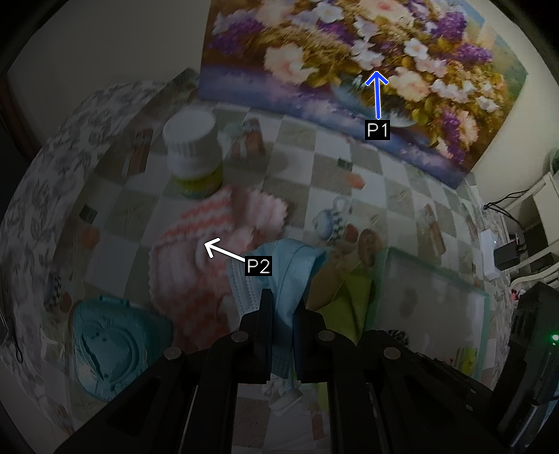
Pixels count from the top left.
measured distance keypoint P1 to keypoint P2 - 36 centimeters
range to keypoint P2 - 22 centimeters
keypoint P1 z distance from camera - 24 centimeters
